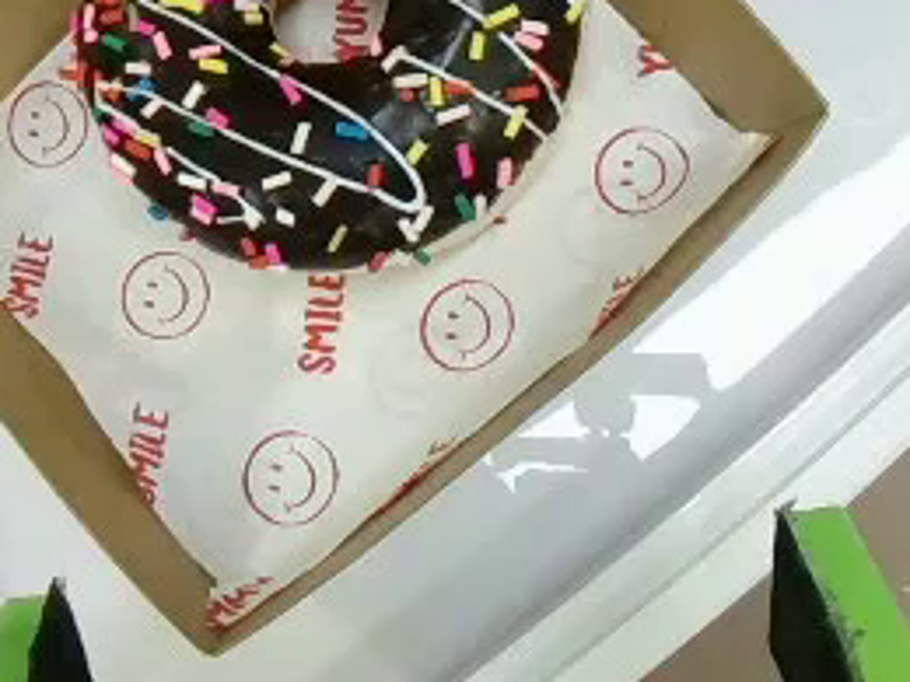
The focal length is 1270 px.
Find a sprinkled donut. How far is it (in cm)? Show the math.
Position in the image: (351, 159)
Edge pixels: (75, 20), (582, 20)
Size in the image = 582 - 75 = 507 px
Physical size ≈ 9.1 cm
Depth = focal length × physical size / size in the image = 1270 × 9.1 / 507 = 22.8 cm
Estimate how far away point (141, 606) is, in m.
0.242
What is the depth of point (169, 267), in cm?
25.0
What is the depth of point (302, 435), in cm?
24.1
